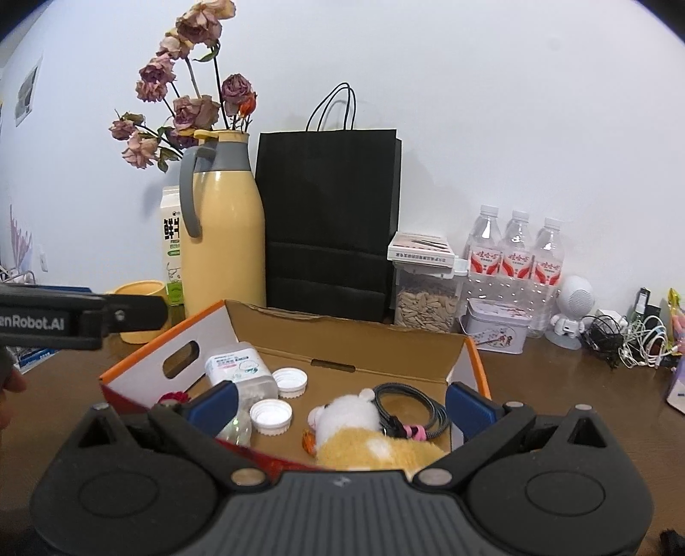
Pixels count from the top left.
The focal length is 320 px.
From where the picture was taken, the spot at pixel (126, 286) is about 44.4 centimeters away.
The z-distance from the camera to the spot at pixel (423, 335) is 36.7 centimeters.
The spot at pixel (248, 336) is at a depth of 42.8 centimeters.
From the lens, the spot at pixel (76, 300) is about 9.6 centimeters away.
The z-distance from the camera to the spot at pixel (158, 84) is 41.4 centimeters.
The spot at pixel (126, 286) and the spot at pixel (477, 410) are 54.0 centimeters apart.
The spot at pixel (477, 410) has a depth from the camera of 10.3 centimeters.
